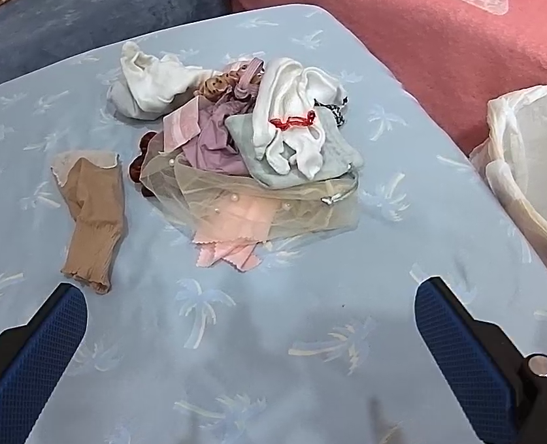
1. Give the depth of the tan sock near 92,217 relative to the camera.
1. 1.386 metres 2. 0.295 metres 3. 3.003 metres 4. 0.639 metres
2
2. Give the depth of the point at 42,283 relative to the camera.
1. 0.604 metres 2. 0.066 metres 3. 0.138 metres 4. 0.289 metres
4
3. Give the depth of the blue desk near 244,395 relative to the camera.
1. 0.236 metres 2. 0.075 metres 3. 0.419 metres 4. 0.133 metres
1
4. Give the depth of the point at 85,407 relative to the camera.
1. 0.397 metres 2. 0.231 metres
2
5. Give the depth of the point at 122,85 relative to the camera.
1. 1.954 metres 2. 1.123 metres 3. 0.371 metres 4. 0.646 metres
3
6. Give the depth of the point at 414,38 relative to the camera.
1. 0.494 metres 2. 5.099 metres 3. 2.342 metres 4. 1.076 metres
1
